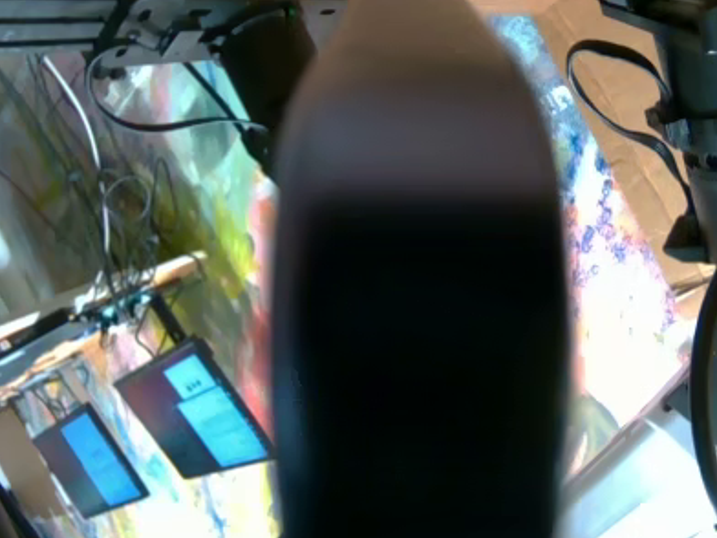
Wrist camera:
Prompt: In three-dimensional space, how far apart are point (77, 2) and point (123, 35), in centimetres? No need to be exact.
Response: 3 centimetres

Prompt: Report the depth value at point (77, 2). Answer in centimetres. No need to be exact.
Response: 32 centimetres

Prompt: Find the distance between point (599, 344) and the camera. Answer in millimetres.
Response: 931 millimetres

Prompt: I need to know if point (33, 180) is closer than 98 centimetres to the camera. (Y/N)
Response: N

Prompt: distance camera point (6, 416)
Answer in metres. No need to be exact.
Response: 2.35 metres

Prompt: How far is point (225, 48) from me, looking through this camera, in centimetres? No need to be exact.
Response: 38 centimetres

